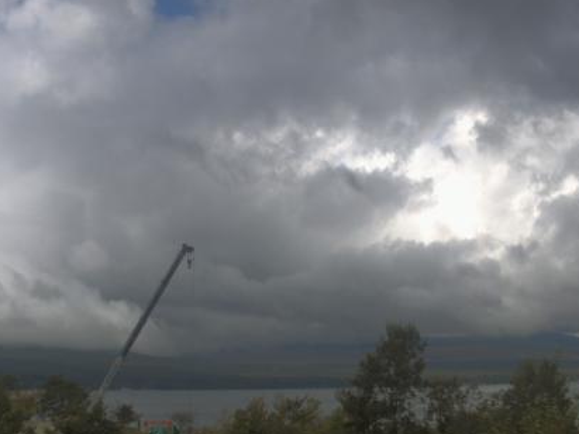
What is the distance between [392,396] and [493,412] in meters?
12.9

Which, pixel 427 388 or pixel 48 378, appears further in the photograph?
pixel 427 388

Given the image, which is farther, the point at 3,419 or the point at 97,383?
the point at 97,383

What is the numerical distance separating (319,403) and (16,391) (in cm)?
672

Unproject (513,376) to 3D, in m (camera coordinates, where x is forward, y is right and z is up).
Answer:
(23.99, 5.63, -4.03)

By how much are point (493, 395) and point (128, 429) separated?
744cm

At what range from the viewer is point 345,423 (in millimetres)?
26437

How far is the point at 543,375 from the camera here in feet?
63.1

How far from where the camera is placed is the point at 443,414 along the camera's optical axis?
88.8ft

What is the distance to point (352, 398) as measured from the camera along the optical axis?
27883mm

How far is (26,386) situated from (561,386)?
1239cm

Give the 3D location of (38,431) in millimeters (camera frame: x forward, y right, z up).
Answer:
(18515, -5006, -4290)

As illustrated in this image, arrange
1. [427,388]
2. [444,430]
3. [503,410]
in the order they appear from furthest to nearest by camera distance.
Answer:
1. [427,388]
2. [444,430]
3. [503,410]

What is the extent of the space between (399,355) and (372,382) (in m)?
1.41

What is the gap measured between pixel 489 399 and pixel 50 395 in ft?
29.4

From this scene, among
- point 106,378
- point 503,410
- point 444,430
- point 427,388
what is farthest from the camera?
point 106,378

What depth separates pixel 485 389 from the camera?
2309 centimetres

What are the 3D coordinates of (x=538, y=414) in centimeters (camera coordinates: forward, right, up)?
(1238, 324, -258)

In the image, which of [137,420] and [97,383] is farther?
[97,383]

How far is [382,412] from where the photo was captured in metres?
27.7

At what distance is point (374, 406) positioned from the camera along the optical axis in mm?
27826

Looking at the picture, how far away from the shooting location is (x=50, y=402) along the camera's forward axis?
1935 centimetres

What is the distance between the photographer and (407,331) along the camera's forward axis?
30.0m
